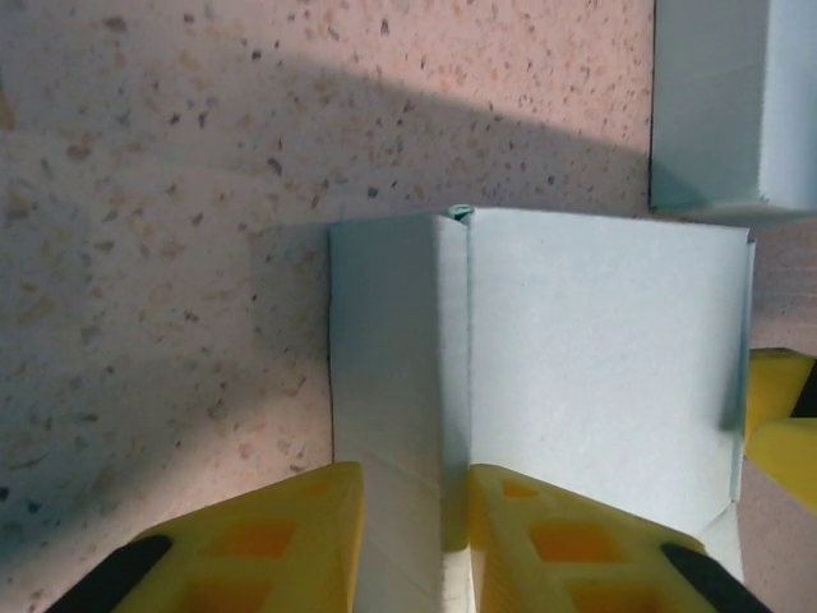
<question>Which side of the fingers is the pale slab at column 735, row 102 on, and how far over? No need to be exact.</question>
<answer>My estimate is 12 centimetres right.</answer>
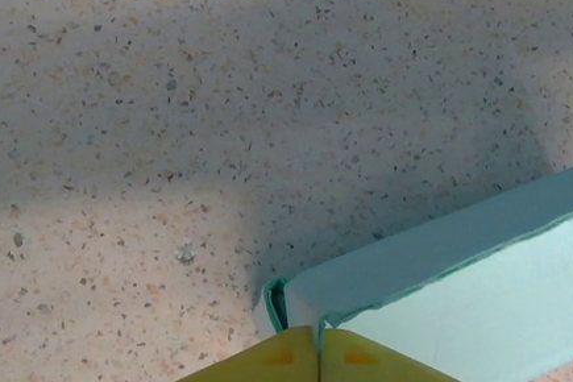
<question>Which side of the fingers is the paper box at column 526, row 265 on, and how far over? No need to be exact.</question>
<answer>My estimate is 4 centimetres right.</answer>
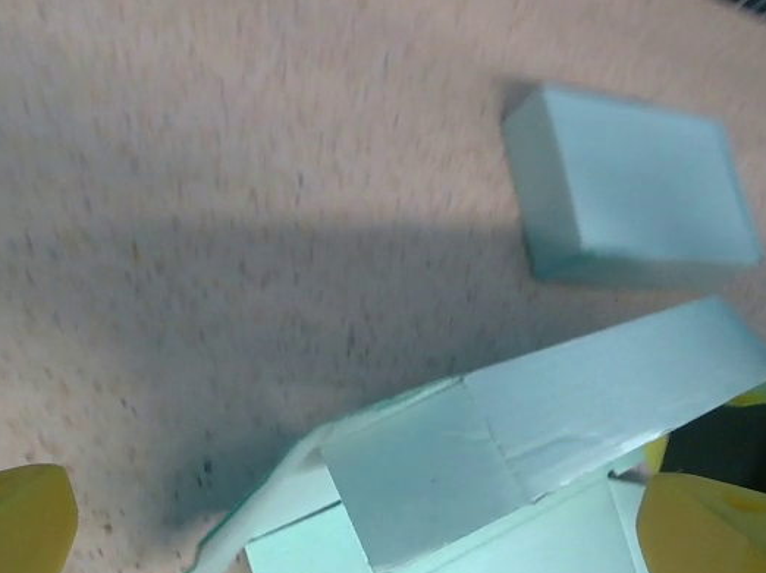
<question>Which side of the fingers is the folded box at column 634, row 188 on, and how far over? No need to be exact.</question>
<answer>My estimate is 16 centimetres right.</answer>
